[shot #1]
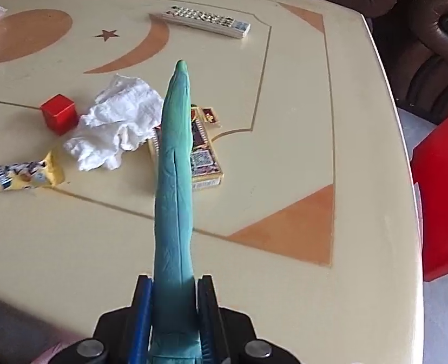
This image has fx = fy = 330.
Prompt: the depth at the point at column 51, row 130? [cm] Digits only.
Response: 33.4

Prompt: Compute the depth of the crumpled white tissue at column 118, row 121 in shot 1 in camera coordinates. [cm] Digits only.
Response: 29.5

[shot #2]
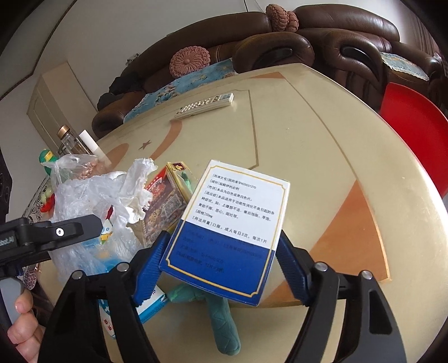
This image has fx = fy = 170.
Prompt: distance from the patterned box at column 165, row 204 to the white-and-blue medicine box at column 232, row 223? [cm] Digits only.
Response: 7.7

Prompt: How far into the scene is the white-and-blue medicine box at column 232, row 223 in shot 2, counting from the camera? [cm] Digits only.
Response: 9.5

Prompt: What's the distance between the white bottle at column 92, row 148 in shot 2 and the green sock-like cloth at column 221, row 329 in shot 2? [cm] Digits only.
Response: 86.9

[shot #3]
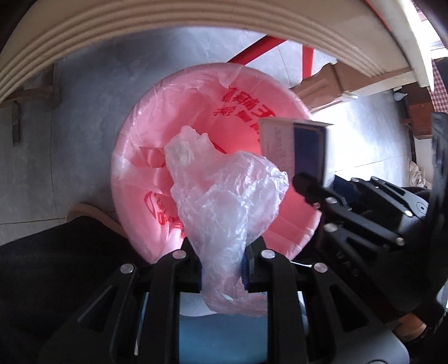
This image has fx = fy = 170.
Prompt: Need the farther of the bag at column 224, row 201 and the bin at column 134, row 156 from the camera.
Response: bin

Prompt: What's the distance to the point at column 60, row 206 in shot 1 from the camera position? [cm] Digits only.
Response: 28.1

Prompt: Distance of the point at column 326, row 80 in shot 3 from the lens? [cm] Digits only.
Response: 23.8

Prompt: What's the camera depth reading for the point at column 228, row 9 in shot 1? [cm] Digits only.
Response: 56.8

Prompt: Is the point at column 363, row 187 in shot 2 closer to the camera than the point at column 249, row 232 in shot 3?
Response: No.

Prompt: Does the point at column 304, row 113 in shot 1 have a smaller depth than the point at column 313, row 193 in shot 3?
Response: No.

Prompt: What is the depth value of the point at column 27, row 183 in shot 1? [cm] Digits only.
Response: 27.1

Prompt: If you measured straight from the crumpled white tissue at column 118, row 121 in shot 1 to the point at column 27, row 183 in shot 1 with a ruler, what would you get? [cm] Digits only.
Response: 10.5

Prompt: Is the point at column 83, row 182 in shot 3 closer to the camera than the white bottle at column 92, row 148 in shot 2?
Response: Yes.

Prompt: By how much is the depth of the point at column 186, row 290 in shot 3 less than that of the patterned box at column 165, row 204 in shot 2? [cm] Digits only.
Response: 8.2

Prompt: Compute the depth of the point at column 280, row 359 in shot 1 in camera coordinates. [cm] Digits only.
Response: 7.3

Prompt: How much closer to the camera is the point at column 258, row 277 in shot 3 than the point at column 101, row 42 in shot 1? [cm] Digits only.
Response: 38.3

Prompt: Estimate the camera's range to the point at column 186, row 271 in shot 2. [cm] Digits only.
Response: 8.3

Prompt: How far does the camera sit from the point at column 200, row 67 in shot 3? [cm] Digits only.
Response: 15.4

